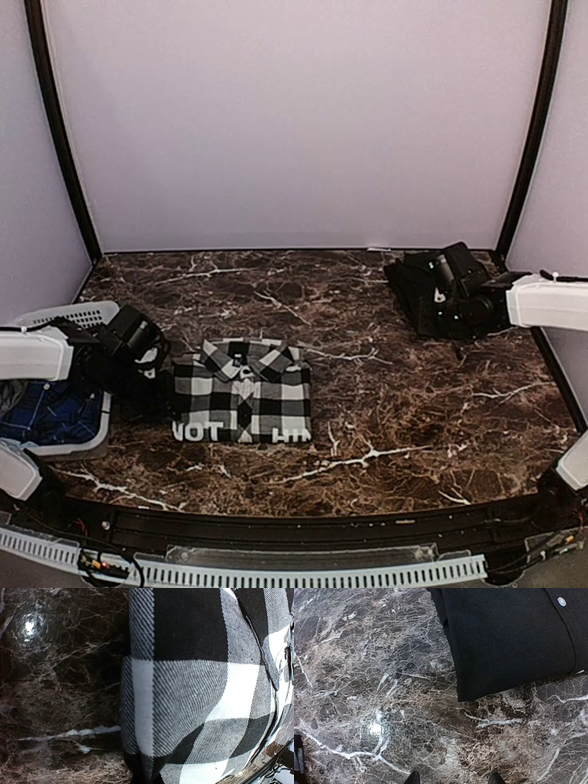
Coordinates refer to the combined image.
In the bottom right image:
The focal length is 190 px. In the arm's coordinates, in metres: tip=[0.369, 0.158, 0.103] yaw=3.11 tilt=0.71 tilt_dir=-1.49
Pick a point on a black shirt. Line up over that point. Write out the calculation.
Black shirt: at (523, 625)
Where the gripper would land: (462, 758)
Gap right in the image ~ 0.063 m
Gap up in the image ~ 0.123 m
Image right, in the arm's axes = (cos(yaw), sin(yaw)) = (cos(3.11), sin(3.11)) = (-1.000, 0.032)
Image up, in the arm's axes = (-sin(yaw), cos(yaw)) = (-0.032, -1.000)
Move = gap right * image right + gap up * image up = 0.063 * (-1.000, 0.032) + 0.123 * (-0.032, -1.000) = (-0.067, -0.121) m
Target = tip + move = (0.369, 0.158) + (-0.067, -0.121) = (0.302, 0.037) m
Distance to move = sqrt((-0.067)**2 + (-0.121)**2) = 0.138 m
Already lined up (within 0.02 m)? 0.138 >= 0.02, so no
